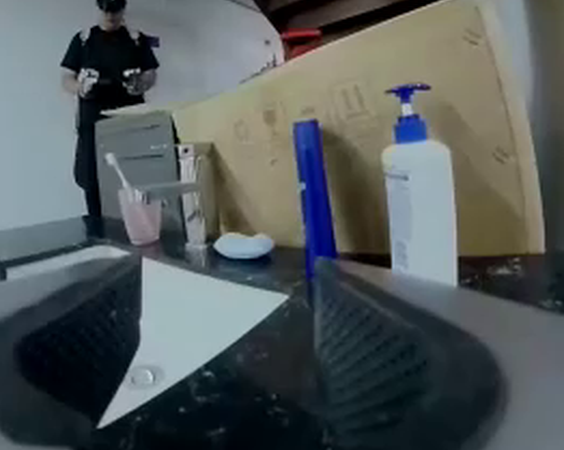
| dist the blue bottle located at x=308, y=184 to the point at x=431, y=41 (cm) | 20 |
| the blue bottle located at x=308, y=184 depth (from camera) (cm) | 37 |
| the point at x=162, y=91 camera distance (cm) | 283 |
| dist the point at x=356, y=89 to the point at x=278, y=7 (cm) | 216 |
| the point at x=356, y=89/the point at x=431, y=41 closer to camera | point at x=431, y=41 |
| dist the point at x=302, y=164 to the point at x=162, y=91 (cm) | 299 |
